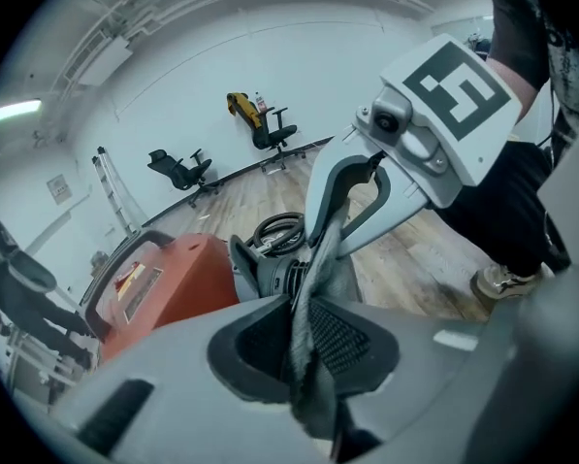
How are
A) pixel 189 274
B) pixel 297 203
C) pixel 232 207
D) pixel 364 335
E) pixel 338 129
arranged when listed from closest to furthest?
pixel 364 335 → pixel 189 274 → pixel 297 203 → pixel 232 207 → pixel 338 129

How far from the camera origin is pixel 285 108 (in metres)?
1.797

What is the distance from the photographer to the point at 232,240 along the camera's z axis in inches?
4.23

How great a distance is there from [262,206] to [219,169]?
168.5 cm

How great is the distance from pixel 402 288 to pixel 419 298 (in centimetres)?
6.3

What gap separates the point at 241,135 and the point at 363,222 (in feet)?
8.478

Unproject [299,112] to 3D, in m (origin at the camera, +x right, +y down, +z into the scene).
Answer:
(0.141, -1.931, 1.944)

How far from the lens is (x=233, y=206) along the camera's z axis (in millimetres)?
1427

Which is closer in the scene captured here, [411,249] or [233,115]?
[411,249]

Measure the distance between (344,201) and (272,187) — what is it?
54.29 inches

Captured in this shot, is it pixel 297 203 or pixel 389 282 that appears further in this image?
pixel 297 203

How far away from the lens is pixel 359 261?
21.14 inches

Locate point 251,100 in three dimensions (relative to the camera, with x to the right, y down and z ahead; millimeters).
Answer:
(-592, -1973, 1713)

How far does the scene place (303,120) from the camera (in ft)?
6.683

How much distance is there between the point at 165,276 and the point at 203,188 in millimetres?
2641

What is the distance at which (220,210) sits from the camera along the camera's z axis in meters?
1.482

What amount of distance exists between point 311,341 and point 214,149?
8.973 feet

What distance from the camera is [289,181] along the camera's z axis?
56.12 inches

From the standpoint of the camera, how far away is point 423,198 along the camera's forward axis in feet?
0.279

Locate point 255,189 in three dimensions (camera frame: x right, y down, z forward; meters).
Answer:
(-0.378, -0.466, 1.567)

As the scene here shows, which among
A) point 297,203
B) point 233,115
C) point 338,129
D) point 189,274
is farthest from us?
point 338,129

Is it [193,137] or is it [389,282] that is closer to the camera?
[389,282]

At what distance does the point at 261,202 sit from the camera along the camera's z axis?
125.6 cm
